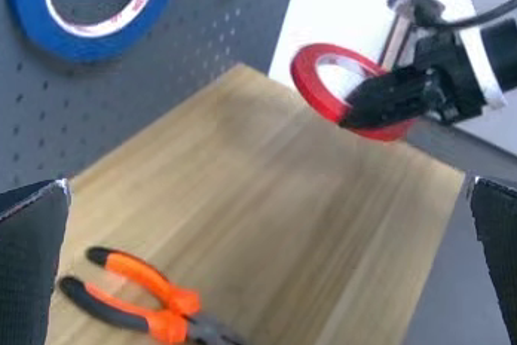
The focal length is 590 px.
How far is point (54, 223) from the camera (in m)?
0.098
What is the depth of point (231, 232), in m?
0.481
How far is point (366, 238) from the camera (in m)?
0.514
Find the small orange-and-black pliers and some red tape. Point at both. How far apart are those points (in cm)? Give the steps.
Small orange-and-black pliers: pixel (179, 323), depth ≈ 38.3 cm
Red tape: pixel (311, 57), depth ≈ 49.8 cm
Difference in the image plane ≈ 21.8 cm
Depth difference = 49.8 − 38.3 = 11.5 cm
Straight-line distance = √(difference in the image plane² + depth difference²) = √(21.8² + 11.5²) = 24.6 cm
